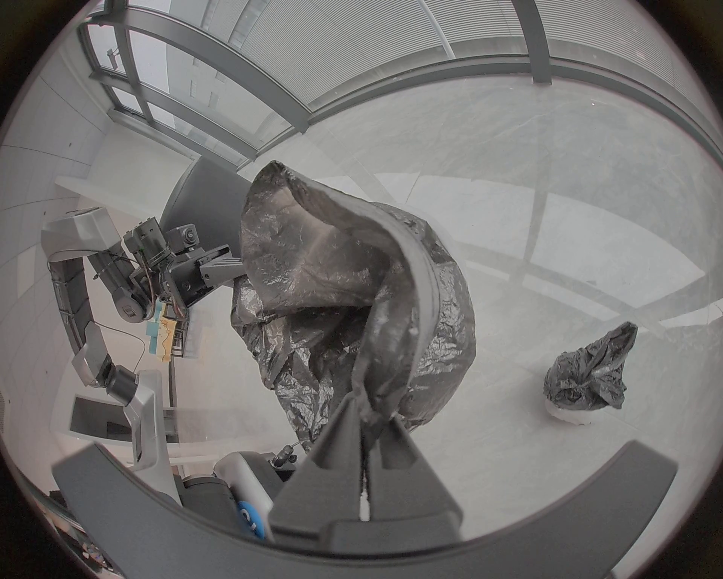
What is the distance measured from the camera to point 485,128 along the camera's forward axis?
378mm

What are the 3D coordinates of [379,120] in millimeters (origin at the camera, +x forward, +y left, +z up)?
(670, -82, 725)

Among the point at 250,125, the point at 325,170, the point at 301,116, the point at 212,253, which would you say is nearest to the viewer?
the point at 212,253

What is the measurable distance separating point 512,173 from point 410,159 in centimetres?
29.7

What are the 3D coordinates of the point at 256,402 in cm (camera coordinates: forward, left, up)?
(67.2, 42.6, -45.7)

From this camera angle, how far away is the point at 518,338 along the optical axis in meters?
0.268

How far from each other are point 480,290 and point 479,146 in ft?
1.266

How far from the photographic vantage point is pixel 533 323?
0.258m

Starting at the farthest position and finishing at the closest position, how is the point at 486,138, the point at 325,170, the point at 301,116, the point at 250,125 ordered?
the point at 250,125, the point at 301,116, the point at 325,170, the point at 486,138

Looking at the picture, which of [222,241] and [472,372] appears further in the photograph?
[222,241]

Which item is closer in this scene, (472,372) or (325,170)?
(472,372)

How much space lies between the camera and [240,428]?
0.722 m

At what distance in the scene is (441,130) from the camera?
467mm

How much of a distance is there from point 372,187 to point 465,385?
0.582 metres

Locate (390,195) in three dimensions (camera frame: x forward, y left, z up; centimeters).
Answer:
(51.9, -8.4, 26.9)

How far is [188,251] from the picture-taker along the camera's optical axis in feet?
0.655

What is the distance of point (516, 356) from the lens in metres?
0.262

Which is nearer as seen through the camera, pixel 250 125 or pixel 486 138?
pixel 486 138

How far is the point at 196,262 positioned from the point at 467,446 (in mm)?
494

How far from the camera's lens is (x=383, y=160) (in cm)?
58.1

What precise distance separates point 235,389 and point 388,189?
1.108 meters

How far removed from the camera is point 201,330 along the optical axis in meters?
1.551

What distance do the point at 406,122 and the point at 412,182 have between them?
1.082ft
